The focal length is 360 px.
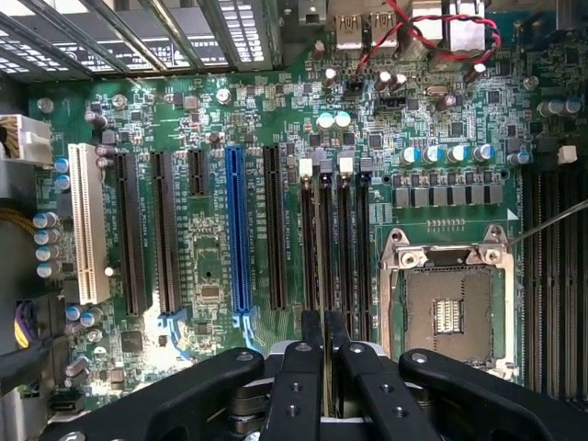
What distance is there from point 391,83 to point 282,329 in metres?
0.150

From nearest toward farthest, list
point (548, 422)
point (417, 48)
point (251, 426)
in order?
point (548, 422)
point (251, 426)
point (417, 48)

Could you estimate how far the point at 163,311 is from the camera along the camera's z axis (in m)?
0.199

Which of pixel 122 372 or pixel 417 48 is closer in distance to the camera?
pixel 417 48

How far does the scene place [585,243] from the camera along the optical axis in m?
0.199

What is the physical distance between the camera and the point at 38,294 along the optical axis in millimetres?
195

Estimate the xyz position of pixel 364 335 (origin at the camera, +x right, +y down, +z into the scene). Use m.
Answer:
(0.040, 0.063, 0.204)

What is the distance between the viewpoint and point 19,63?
0.589ft

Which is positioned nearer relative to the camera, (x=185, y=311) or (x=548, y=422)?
(x=548, y=422)

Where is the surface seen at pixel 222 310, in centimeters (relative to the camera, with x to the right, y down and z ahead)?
(-4.1, 5.0, 20.9)

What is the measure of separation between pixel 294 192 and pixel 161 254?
0.081m

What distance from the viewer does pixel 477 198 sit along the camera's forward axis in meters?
0.196

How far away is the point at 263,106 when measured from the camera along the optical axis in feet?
0.662

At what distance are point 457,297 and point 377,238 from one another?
0.188 feet

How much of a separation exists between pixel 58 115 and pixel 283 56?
0.430 ft

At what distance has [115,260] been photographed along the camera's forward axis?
0.208 m

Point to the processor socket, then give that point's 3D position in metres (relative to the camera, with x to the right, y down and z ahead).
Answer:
[450,308], at (0.090, 0.048, 0.206)

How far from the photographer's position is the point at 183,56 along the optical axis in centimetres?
18.4
